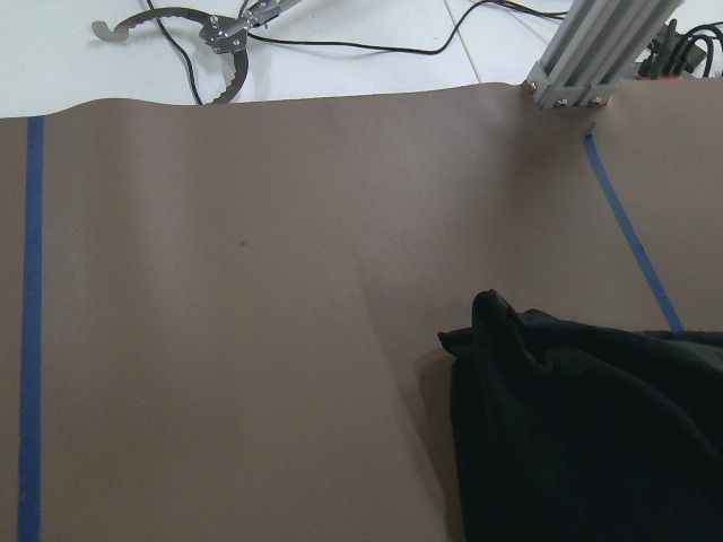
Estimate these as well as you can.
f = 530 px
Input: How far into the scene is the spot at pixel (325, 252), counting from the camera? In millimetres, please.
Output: ~339 millimetres
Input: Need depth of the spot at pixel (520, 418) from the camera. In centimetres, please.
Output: ~28.9 centimetres
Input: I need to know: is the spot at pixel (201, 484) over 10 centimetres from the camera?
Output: yes
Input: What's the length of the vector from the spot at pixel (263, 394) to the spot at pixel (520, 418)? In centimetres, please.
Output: ~14.2 centimetres
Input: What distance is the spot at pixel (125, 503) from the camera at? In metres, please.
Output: ~0.259 metres
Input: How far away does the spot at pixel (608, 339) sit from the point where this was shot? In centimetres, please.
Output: ~29.5 centimetres
